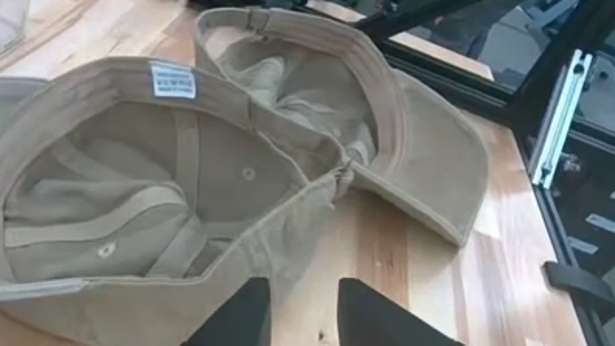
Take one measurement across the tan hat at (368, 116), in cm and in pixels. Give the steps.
True span ≈ 26.9 cm
Opposite edges: (226, 9), (481, 202)
Span in the image = √((481 - 226)² + (202 - 9)²) = 320 px
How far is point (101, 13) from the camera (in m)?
0.50
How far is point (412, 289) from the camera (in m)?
0.34
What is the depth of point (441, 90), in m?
0.59
